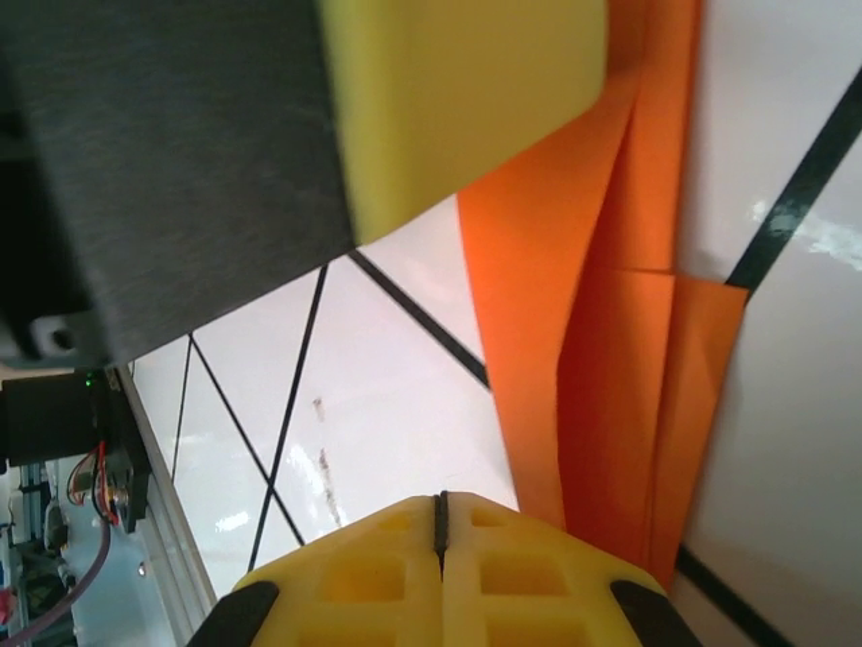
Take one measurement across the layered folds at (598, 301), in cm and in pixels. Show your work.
Real size ≈ 4.2 cm
Opposite edges: (479, 320), (720, 282)
Apparent size = √((720 − 479)² + (320 − 282)²) = 244 px
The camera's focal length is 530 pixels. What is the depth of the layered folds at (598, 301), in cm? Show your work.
Depth = focal length × real size / apparent size = 530 × 4.2 / 244 = 9.1 cm
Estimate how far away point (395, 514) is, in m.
0.081
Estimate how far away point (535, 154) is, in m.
0.089
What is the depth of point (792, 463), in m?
0.069
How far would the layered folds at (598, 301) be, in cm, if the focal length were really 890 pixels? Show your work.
Depth = focal length × real size / apparent size = 890 × 4.2 / 244 = 15.3 cm
